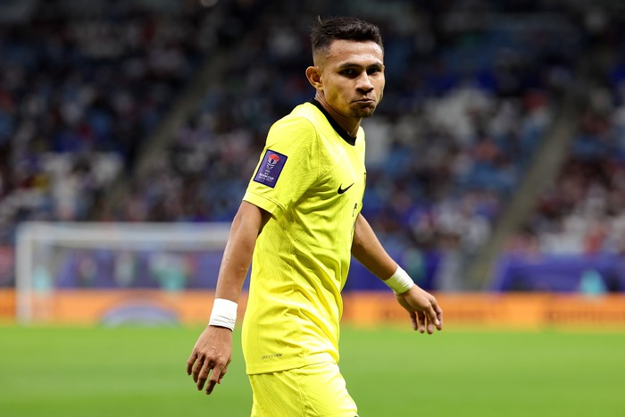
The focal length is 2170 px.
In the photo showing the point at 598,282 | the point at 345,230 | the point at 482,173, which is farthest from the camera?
the point at 482,173

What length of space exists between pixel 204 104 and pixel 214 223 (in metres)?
8.68

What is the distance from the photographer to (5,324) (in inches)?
1618

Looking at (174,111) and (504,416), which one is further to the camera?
(174,111)

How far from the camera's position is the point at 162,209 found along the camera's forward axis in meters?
50.3

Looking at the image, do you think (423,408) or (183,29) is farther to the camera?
(183,29)

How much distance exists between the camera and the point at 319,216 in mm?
8117

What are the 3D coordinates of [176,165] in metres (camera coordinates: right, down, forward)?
(-3.35, -1.06, 53.37)

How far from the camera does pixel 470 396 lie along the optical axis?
70.6 feet

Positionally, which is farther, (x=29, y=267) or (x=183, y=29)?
(x=183, y=29)

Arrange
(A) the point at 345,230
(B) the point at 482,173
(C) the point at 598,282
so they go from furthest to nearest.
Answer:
1. (B) the point at 482,173
2. (C) the point at 598,282
3. (A) the point at 345,230

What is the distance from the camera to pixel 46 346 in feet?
104

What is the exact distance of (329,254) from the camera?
8.20 m

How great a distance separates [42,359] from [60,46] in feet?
101

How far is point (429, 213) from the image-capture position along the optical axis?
48.0 m

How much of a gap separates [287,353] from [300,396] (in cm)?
23

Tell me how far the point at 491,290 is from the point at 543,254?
1.98 m

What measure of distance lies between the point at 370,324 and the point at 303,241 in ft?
113

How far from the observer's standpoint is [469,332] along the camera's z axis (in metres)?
39.1

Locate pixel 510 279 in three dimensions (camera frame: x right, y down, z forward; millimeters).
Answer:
(3843, 1388, 42125)

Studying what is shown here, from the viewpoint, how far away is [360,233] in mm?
9516

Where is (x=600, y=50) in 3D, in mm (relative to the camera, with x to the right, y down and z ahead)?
(7256, -3983, 54625)

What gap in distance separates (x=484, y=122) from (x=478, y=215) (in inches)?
198
